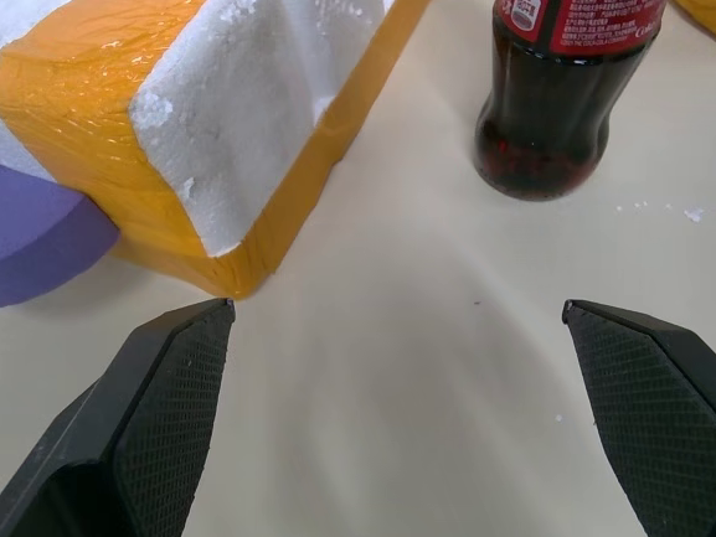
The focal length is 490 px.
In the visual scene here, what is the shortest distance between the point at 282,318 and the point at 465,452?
0.293 feet

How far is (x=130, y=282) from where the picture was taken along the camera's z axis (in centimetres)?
21.9

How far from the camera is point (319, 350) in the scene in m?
0.195

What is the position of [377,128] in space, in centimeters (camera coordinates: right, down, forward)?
(1.0, -7.4, 25.8)

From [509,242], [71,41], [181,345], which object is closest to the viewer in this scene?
[181,345]

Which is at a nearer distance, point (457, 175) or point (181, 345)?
point (181, 345)

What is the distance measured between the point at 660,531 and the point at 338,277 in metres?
0.155

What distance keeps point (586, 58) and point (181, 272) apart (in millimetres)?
173

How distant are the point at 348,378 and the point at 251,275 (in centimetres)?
5.9

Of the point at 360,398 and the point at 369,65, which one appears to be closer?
the point at 360,398

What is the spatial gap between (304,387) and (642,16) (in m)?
0.169

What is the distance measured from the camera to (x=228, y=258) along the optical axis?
0.191m

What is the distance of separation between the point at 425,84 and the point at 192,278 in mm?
163

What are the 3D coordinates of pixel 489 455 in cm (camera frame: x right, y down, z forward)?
(4.5, 6.5, 16.8)

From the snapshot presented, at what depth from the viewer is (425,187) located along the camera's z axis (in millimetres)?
235

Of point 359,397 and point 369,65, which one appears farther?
point 369,65

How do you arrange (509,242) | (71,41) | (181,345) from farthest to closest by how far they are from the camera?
1. (509,242)
2. (71,41)
3. (181,345)

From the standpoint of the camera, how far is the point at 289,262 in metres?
0.220

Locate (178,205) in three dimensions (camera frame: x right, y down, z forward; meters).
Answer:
(-0.061, -0.021, 0.164)

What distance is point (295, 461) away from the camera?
17.3 centimetres

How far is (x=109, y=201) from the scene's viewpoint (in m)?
0.173

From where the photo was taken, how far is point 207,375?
8.7cm

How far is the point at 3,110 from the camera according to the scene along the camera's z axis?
0.489ft
